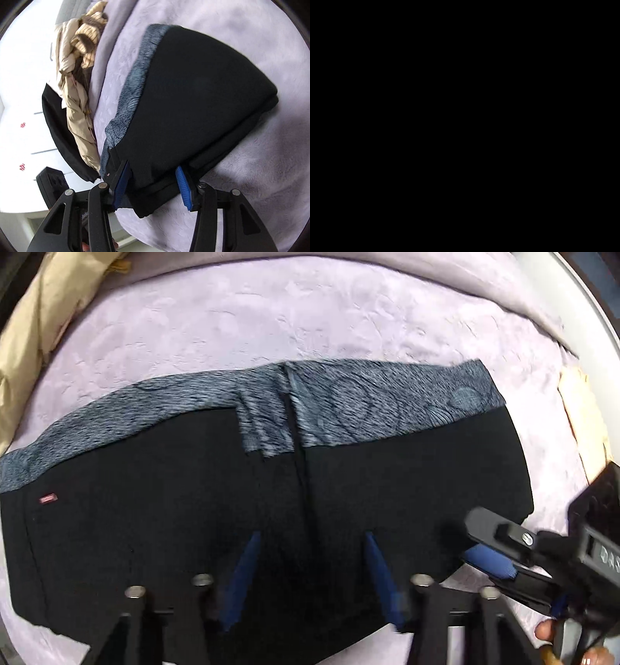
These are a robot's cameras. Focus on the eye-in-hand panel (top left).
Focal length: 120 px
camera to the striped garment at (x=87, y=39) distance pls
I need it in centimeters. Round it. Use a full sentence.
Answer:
The striped garment at (x=87, y=39) is at a depth of 29 centimeters.
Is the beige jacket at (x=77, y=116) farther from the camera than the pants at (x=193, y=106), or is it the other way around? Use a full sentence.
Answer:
In terms of distance to the camera, between the beige jacket at (x=77, y=116) and the pants at (x=193, y=106) the larger belongs to the beige jacket.
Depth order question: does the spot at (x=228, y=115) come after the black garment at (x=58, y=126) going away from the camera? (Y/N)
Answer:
N
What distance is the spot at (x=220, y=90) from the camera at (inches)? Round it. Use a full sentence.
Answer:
From the viewpoint of this photo, the spot at (x=220, y=90) is 3 inches away.
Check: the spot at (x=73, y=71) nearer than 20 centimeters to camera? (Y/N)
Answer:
N
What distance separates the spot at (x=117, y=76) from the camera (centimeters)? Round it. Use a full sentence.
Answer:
The estimated depth of the spot at (x=117, y=76) from the camera is 24 centimeters.
